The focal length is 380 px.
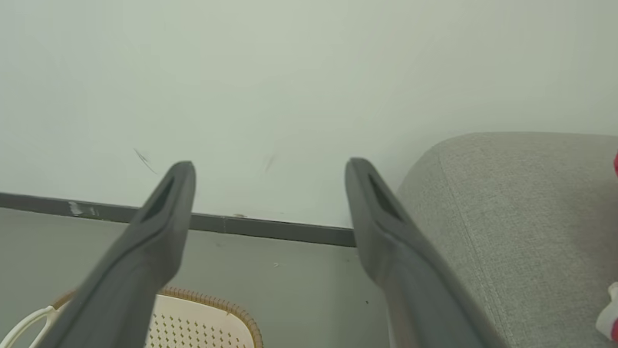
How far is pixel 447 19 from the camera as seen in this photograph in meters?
0.52

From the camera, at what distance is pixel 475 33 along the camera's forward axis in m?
0.53

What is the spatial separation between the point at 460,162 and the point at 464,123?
0.20m

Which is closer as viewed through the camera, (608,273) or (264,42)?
(608,273)

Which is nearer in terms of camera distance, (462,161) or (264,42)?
(462,161)

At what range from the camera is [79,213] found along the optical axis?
0.80 meters

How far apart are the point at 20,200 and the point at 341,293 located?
755mm

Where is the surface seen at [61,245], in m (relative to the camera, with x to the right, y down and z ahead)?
(-0.521, 0.154, 0.732)

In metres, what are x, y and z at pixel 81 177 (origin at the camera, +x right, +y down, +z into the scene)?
(-0.484, 0.008, 0.743)

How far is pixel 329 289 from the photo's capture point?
0.70 m

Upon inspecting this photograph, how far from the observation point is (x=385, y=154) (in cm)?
65.2

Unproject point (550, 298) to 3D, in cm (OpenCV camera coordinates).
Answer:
(16.3, 8.4, 28.2)

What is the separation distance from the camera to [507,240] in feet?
1.09

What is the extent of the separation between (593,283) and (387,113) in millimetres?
374

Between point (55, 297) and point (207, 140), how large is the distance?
1.322 ft

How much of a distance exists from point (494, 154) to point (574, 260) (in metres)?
0.16

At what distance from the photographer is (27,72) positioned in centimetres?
61.0

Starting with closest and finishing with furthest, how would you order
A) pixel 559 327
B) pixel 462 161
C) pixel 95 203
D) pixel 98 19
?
pixel 559 327 → pixel 462 161 → pixel 98 19 → pixel 95 203

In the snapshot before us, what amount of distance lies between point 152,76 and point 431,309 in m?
0.63

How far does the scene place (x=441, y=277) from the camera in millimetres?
72

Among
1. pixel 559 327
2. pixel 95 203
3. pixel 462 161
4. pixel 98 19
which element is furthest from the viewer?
pixel 95 203

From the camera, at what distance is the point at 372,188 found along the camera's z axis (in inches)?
3.64
